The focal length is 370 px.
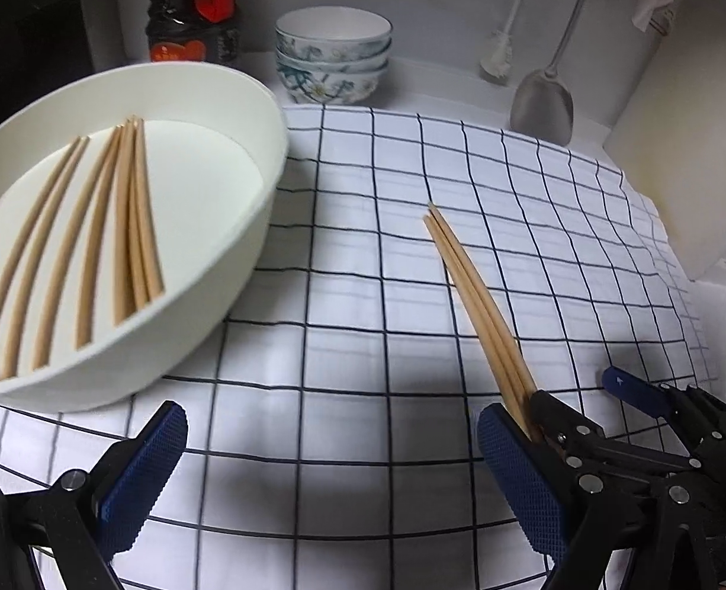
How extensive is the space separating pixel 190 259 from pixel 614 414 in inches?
12.10

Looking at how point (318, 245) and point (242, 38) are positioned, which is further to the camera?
point (242, 38)

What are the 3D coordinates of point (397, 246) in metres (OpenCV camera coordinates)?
(0.025, -0.034, 0.256)

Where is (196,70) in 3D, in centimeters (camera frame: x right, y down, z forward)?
(-12.9, -18.2, 22.9)

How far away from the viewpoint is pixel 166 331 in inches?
4.96

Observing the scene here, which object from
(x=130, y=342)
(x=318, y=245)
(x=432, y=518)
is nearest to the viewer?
(x=130, y=342)

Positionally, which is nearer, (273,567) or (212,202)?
(273,567)

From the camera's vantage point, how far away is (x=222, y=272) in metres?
0.141

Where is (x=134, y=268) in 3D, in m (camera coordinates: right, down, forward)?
(-0.128, -0.016, 0.176)

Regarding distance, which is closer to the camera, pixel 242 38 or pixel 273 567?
pixel 273 567

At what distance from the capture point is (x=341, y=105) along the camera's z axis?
32.9cm

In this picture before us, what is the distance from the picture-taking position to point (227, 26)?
257 millimetres

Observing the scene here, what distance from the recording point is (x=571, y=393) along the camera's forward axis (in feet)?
0.708

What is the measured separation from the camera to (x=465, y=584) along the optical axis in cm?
13.9

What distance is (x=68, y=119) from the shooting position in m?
0.219

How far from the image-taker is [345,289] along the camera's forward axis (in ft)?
0.744

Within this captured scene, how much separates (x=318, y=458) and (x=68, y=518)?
0.441 ft

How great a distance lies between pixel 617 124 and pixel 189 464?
68.2cm

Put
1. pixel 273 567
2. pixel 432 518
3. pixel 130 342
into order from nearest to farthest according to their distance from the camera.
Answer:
1. pixel 130 342
2. pixel 273 567
3. pixel 432 518

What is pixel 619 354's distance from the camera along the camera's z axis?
0.244 metres

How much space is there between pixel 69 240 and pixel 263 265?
0.136m

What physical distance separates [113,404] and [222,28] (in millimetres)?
327
